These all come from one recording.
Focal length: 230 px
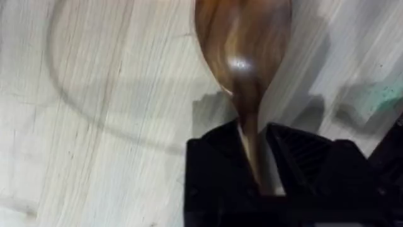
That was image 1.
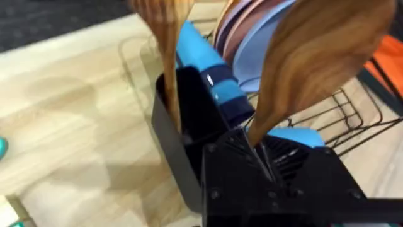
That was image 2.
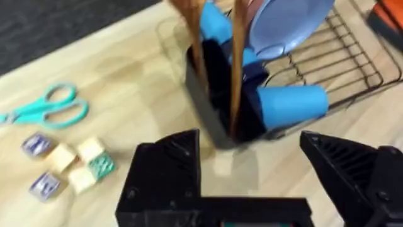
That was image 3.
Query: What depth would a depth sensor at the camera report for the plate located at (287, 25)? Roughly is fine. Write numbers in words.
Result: forty-three centimetres
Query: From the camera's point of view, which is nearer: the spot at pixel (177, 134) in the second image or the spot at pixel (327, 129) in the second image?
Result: the spot at pixel (177, 134) in the second image
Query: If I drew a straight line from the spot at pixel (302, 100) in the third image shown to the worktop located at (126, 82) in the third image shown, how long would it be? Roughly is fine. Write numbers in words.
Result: thirty centimetres
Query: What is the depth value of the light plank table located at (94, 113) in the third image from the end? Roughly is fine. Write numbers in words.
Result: twenty centimetres
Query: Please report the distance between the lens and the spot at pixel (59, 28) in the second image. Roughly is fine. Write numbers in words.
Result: one hundred twenty-eight centimetres
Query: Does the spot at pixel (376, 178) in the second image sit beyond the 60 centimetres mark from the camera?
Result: no
